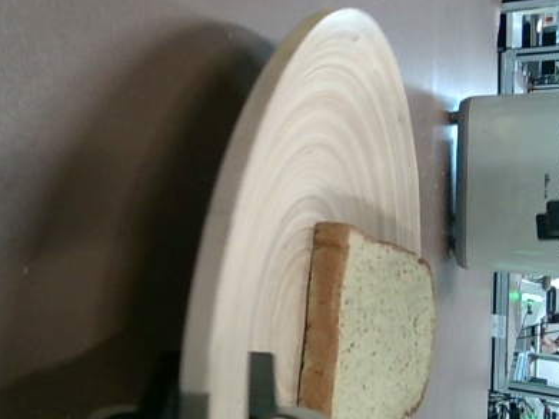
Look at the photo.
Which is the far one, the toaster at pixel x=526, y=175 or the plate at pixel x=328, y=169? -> Probably the toaster.
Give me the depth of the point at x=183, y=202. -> The point at x=183, y=202 sits about 21.4 cm away.
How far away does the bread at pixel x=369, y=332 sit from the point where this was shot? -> About 31.1 cm.
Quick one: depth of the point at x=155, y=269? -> 19.9 cm from the camera.
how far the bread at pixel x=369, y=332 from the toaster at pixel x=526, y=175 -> Somewhere around 51.5 cm.
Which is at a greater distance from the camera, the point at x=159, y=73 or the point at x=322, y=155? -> The point at x=322, y=155.
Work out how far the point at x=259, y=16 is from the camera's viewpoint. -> 26.7 cm or so.
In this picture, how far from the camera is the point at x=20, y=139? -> Somewhere near 14.7 cm.
